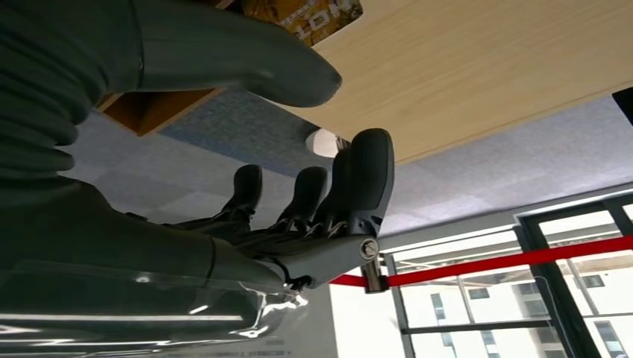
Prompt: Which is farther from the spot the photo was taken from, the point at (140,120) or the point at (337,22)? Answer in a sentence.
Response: Comparing how far the point at (140,120) and the point at (337,22) are from the camera, the farther is the point at (140,120).

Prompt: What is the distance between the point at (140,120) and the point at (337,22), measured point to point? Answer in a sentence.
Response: The distance separating the point at (140,120) and the point at (337,22) is roughly 174 millimetres.

